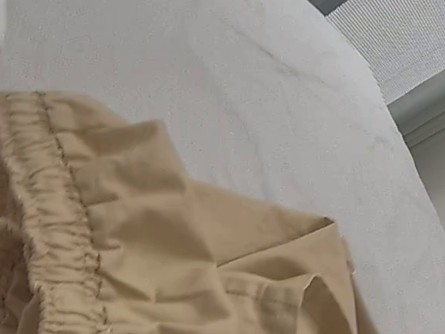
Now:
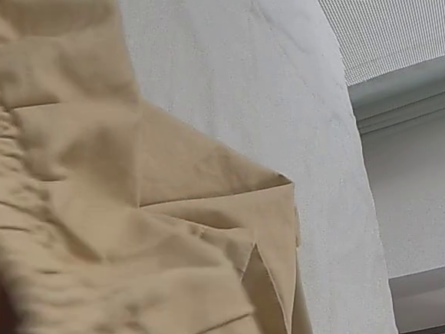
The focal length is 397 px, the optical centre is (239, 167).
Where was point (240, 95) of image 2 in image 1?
[285, 150]
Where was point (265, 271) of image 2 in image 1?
[321, 296]
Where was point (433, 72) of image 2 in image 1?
out of view
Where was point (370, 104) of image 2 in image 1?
[419, 112]
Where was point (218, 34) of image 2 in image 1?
[255, 103]
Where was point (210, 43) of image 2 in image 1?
[250, 113]
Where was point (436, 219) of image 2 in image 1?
out of view
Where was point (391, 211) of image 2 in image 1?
out of view
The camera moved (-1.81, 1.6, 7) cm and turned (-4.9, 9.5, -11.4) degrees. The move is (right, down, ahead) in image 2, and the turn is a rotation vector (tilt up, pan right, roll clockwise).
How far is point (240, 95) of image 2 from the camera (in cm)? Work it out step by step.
Same point in image 1: (285, 150)
Lens distortion: small
Corrected for the turn = (285, 150) rotated by (4.9, -9.5, 11.4) degrees = (225, 119)
Disparity in y = 119 - 95 = 24 px
Pixels from centre = 119 - 167 = -48 px
Depth = (focal length × move down - pixels from centre × move ahead) / disparity = (397 × 1.6 - (-48) × 7) / 24 = (635.2 - (-336)) / 24 = 971.2 / 24 = 40.5 cm
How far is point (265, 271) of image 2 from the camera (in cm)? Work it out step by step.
Same point in image 1: (321, 296)
Lens distortion: too large to triangulate
Depth ≈ 20.7 cm
